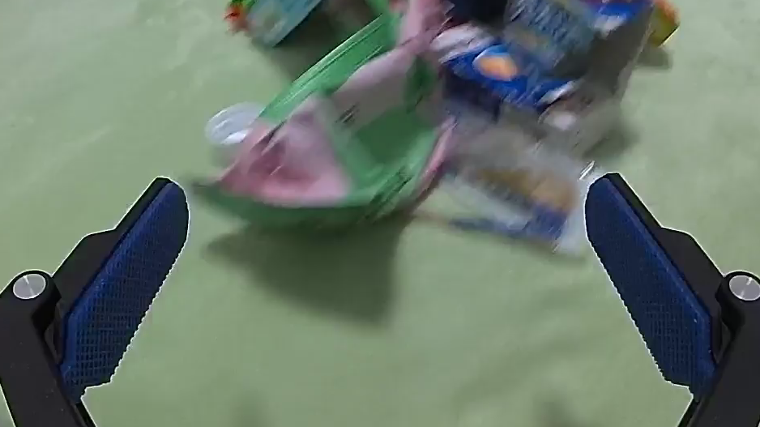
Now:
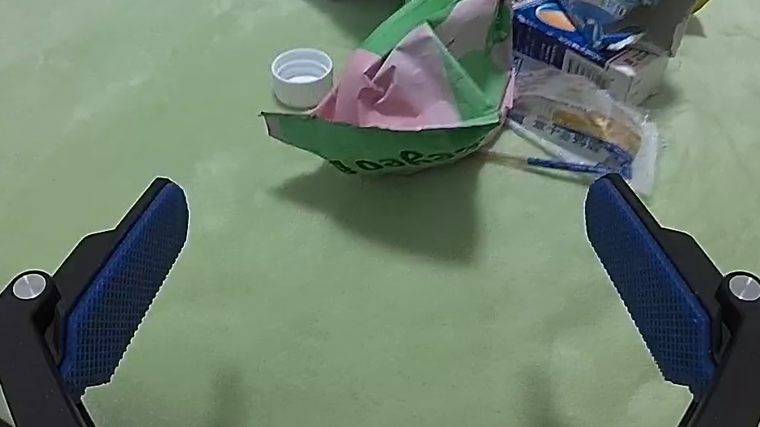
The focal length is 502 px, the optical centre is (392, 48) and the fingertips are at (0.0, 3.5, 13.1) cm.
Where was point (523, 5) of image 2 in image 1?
[463, 52]
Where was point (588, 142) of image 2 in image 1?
[519, 200]
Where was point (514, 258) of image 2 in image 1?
[430, 322]
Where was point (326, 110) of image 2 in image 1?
[229, 179]
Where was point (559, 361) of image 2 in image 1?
out of view
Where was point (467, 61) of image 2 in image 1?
[382, 122]
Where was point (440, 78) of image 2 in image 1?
[329, 151]
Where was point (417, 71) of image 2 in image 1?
[306, 144]
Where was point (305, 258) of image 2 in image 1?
[227, 314]
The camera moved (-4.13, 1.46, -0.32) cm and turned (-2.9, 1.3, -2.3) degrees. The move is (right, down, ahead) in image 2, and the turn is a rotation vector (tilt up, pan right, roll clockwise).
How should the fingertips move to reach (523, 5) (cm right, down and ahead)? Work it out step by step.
In image 1: (463, 52)
Lens distortion: small
With the camera's turn undone = (463, 52) rotated by (2.9, -1.3, 2.3) degrees = (452, 29)
Disparity in x = 452 - 523 = -71 px
Pixels from centre = 452 - 392 = 60 px
Depth = (focal length * move right - pixels from centre * move ahead) / disparity = (502 * (-4.13) - 60 * (-0.32)) / (-71) = (-2073.26 - (-19.2)) / (-71) = -2054.06 / (-71) = 28.9 cm
Right of the camera ~ 7.8 cm
Down from the camera ~ -2.6 cm
Offset = (right, down, depth) - fingertips = (7.8, -2.6, 28.9) - (0.0, 3.5, 13.1) = (7.8, -6.1, 15.8) cm
Is that point where the fingertips would close? no
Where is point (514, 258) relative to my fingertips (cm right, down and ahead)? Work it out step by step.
In image 1: (430, 322)
Lens distortion: too large to triangulate
Depth by eye ~ 17.8 cm
Right of the camera ~ 4.7 cm
Down from the camera ~ 8.1 cm
Offset = (right, down, depth) - fingertips = (4.7, 8.1, 17.8) - (0.0, 3.5, 13.1) = (4.7, 4.6, 4.7) cm
Is that point where the fingertips would close? no
